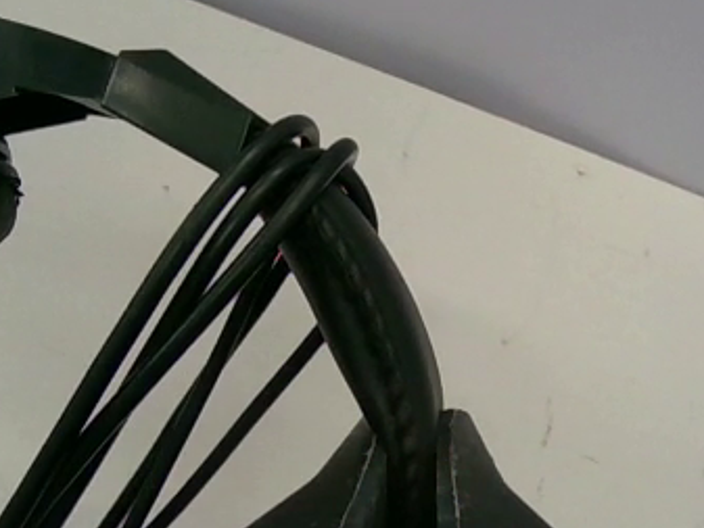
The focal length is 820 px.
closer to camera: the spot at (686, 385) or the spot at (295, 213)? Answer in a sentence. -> It's the spot at (295, 213).
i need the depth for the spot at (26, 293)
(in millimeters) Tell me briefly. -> Looks like 575 mm.
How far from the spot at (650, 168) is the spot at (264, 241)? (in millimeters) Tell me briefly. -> ~556 mm
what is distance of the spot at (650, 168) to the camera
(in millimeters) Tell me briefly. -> Roughly 617 mm.
